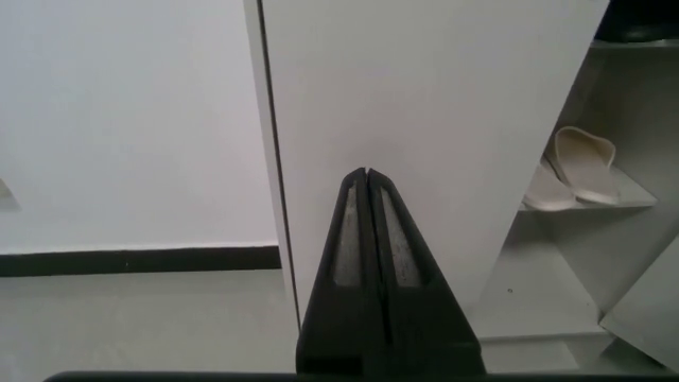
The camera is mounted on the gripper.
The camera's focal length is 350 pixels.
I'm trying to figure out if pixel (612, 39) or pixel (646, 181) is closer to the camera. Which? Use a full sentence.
In the depth comparison of pixel (612, 39) and pixel (646, 181), the closer one is pixel (612, 39).
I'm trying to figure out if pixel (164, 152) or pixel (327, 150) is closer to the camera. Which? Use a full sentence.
In the depth comparison of pixel (164, 152) and pixel (327, 150), the closer one is pixel (327, 150).
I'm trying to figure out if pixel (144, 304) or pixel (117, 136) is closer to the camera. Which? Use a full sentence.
In the depth comparison of pixel (144, 304) and pixel (117, 136), the closer one is pixel (117, 136).
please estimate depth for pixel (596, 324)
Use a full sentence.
Pixel (596, 324) lies at roughly 0.515 m from the camera.
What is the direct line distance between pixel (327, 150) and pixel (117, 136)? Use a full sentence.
The vector from pixel (327, 150) to pixel (117, 136) has a length of 0.441 m.
